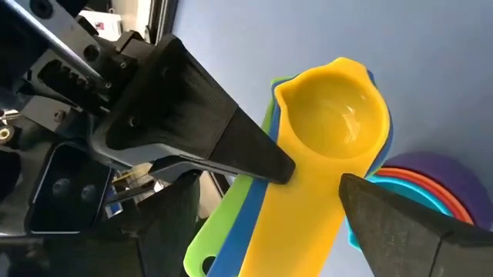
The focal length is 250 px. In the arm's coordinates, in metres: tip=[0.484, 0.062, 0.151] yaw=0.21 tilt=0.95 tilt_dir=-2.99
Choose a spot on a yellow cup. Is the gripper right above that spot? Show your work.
Yellow cup: pixel (334, 125)
Where the gripper would land: (271, 184)
Gap right in the picture ≈ 0.000 m
Gap up in the picture ≈ 0.020 m
Picture right, in the arm's axes = (cos(yaw), sin(yaw)) = (cos(0.21), sin(0.21)) = (0.978, 0.208)
Picture up, in the arm's axes = (-sin(yaw), cos(yaw)) = (-0.208, 0.978)
Move = gap right · picture right + gap up · picture up = 0.000 · (0.978, 0.208) + 0.020 · (-0.208, 0.978) = (-0.004, 0.020) m
New position = tip + move = (0.484, 0.062) + (-0.004, 0.020) = (0.480, 0.082) m
Distance to move = √((-0.004)² + 0.020²) = 0.02040 m
Lined up (within 0.02 m)? 0.02040 ≥ 0.02, so no
